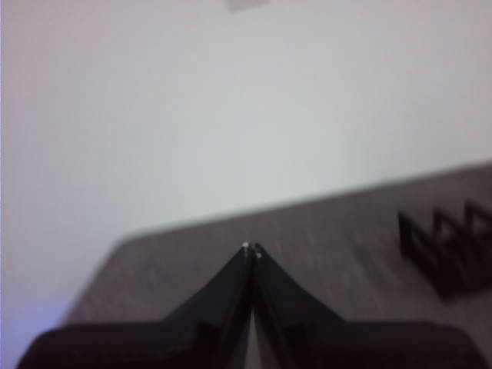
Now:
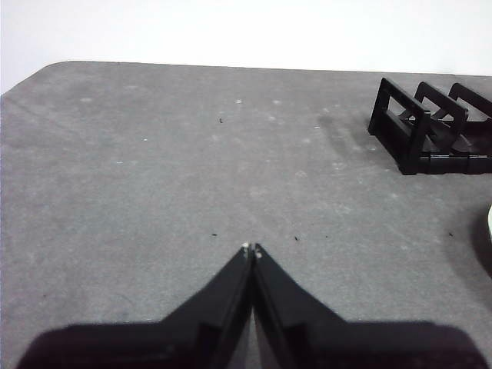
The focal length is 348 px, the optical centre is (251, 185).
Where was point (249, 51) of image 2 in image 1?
[277, 193]
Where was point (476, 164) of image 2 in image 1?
out of view
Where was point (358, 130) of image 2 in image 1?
[391, 254]
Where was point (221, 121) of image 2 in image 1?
hidden
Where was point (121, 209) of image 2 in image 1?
out of view
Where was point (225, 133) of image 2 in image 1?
hidden
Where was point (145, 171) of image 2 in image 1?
hidden
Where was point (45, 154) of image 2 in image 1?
hidden
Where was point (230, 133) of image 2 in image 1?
hidden
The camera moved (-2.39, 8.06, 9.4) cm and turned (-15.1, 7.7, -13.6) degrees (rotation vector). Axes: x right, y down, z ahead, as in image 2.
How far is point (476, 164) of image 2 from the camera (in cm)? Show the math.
Match in image 1: out of view, so can't triangulate
Depth ~ 41.5 cm
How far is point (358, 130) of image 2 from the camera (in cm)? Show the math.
Match in image 1: (391, 254)
Lens distortion: small
Corrected for the turn = (391, 254) rotated by (15.1, -7.7, 13.6) degrees = (328, 185)
Shift in y = 185 - 130 = 55 px
Pixels from centre = 185 - 185 = 0 px
Depth = (focal length * move down - pixels from centre * move ahead) / shift = (348 * 8.06 - 0 * 9.4) / 55 = (2804.88 - 0) / 55 = 2804.88 / 55 = 51.0 cm
